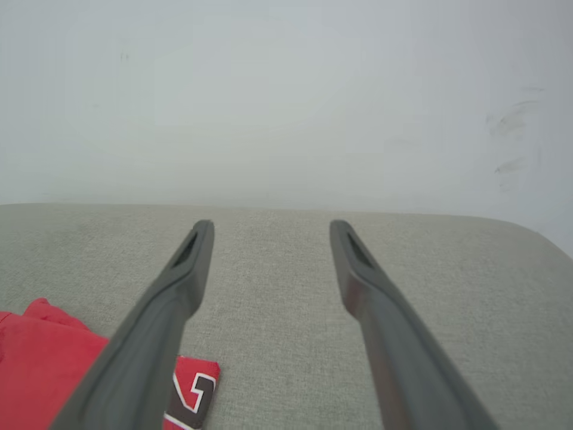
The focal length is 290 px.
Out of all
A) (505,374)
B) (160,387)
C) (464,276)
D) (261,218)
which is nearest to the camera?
(160,387)

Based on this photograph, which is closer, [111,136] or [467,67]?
[467,67]

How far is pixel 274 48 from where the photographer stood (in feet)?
1.74

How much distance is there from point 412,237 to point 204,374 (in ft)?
1.05

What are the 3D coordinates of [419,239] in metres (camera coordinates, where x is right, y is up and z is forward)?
(0.184, -0.033, 0.414)

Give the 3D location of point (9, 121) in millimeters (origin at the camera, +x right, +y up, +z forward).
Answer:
(-702, 237, 671)

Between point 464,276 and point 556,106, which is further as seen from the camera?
point 556,106

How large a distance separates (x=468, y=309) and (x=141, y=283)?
0.36 meters

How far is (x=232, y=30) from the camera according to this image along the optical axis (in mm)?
523

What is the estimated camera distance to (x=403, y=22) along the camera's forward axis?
1.621 ft

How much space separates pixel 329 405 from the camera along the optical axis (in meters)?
0.23

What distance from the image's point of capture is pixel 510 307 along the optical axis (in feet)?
1.01

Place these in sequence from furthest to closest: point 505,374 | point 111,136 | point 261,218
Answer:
point 111,136
point 261,218
point 505,374

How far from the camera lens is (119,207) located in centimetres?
53.7

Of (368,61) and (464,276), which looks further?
(368,61)

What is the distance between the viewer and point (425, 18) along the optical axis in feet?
1.60

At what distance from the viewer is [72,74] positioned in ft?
1.94

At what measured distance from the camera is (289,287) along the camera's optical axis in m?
0.33

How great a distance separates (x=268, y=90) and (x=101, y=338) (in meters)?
0.49

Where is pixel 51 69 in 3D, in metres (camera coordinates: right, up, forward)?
(-0.517, 0.321, 0.591)

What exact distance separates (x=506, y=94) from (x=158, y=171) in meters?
0.73

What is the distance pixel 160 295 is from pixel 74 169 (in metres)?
0.84

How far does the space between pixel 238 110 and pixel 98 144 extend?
1.202 feet
